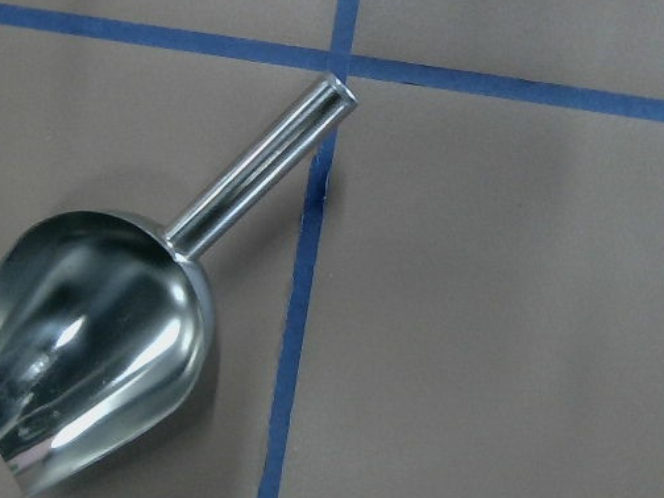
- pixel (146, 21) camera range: 28.7cm.
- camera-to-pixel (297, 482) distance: 29.8cm.
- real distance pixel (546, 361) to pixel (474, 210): 7.9cm.
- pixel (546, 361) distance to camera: 29.6cm.
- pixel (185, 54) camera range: 28.7cm.
